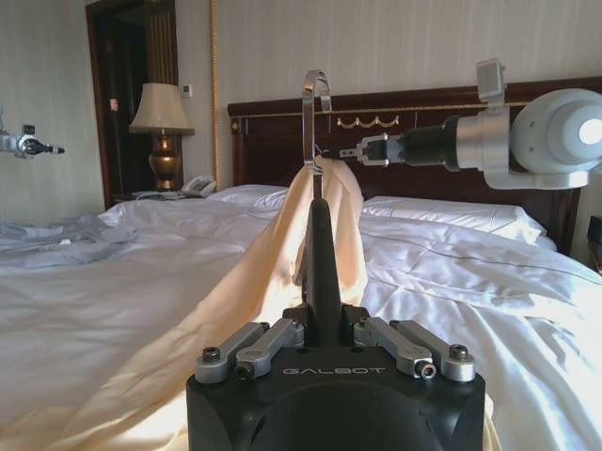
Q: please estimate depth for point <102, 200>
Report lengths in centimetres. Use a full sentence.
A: Relative to the camera, point <102, 200> sits at a depth of 354.9 cm.
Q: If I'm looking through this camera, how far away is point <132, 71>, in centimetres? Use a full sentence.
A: Point <132, 71> is at a depth of 345.0 cm.
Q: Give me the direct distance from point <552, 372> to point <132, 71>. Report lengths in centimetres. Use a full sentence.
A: Between point <552, 372> and point <132, 71>, the distance is 390.6 cm.
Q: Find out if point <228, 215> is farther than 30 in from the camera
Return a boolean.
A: true
